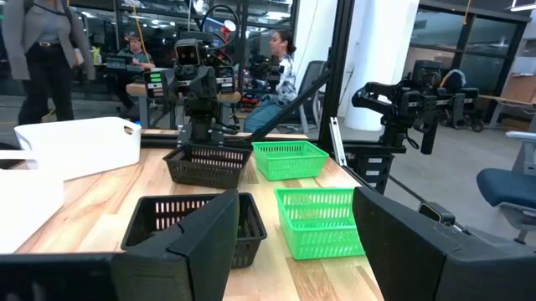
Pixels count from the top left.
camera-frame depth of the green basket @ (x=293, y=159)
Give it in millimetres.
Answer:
602mm or so.
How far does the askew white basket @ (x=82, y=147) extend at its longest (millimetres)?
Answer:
Estimated 193mm.
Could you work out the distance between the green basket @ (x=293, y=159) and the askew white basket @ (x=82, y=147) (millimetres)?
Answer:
That's roughly 420mm.
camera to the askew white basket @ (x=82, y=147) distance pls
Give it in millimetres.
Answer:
About 513mm.
